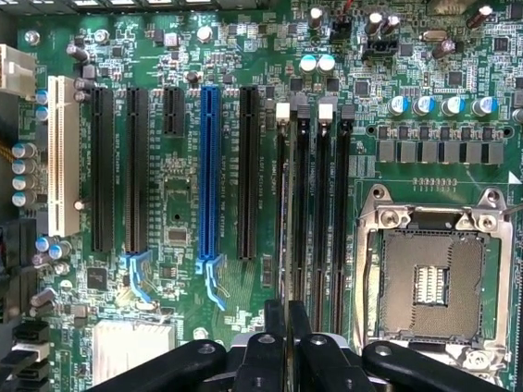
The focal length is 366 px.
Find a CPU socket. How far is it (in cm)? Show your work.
Location: (433, 271)
Opposite edges: (353, 280), (510, 285)
Apparent size = √((510 − 353)² + (285 − 280)²) = 157 px
True size ≈ 7.9 cm
Distance from the camera = focal length × true size / apparent size = 366 × 7.9 / 157 = 18.4 cm
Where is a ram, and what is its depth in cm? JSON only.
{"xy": [286, 226], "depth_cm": 19.4}
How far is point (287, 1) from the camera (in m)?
0.19
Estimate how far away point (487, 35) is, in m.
0.18
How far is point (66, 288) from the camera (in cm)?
21.2
